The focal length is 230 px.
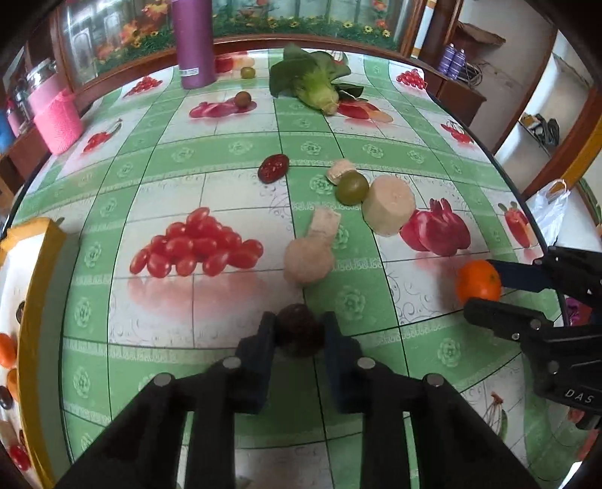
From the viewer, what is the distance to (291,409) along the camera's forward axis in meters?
0.105

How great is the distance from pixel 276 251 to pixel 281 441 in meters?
0.115

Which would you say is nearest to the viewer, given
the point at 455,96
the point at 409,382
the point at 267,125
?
the point at 409,382

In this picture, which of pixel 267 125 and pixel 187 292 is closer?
pixel 187 292

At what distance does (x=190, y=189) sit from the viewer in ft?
0.544

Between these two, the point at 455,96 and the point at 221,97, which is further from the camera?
the point at 455,96

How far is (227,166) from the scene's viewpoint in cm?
18.1

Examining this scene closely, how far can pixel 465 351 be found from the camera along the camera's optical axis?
12.6cm

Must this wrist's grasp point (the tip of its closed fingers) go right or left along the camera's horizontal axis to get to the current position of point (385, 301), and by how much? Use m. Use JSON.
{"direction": "right", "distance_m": 0.057}

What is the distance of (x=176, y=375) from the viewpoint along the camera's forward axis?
10.6cm

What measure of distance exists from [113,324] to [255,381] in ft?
0.374

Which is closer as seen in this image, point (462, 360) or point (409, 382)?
point (409, 382)

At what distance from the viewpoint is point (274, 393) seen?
0.357ft

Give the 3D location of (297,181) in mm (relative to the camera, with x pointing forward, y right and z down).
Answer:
(178, 0, -62)

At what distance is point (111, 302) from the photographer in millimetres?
118

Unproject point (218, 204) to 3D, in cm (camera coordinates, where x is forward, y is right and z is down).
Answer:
(16.1, -5.9, -4.0)

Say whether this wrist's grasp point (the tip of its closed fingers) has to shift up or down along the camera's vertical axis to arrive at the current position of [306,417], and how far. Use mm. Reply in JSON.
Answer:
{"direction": "down", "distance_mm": 51}

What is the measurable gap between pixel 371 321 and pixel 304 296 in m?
0.044

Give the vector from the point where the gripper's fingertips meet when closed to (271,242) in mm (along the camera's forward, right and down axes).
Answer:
(20, -17, -46)

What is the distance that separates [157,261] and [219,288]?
1.97 inches

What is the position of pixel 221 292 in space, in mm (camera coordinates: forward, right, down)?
(132, -45, 20)

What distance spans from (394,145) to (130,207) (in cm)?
27.5

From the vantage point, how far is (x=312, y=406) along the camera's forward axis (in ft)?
0.352

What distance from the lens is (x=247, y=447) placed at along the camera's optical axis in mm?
92

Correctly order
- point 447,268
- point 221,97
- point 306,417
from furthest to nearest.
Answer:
point 221,97, point 447,268, point 306,417

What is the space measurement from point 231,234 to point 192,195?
52mm

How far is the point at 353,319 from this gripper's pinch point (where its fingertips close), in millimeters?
33
